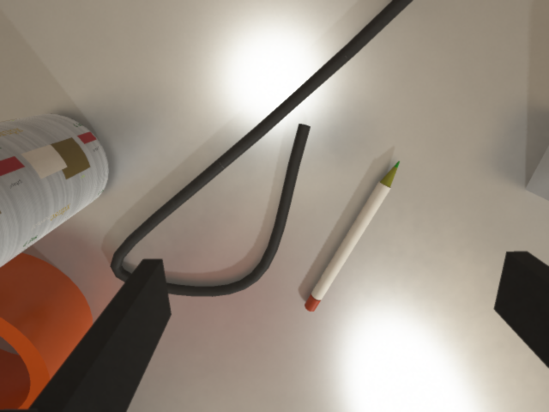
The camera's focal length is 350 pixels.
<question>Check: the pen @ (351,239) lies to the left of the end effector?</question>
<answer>No.</answer>
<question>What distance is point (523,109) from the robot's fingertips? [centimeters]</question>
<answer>Around 16cm, I'd say.</answer>
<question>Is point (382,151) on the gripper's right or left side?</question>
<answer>Hmm, right.</answer>
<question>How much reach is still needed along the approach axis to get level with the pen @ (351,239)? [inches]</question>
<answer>About 4in.</answer>
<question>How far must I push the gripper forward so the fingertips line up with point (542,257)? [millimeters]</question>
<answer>104mm more.</answer>
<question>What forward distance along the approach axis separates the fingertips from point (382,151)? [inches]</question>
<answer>About 4in, forward only.</answer>
